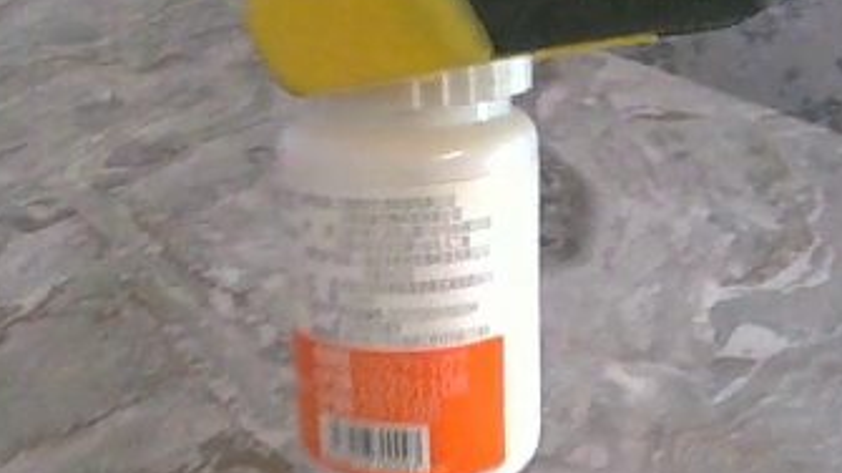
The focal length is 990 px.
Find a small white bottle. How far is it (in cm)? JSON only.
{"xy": [408, 177], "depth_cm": 14.7}
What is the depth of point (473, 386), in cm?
15.8
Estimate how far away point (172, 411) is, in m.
0.333
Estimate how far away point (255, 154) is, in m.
0.460
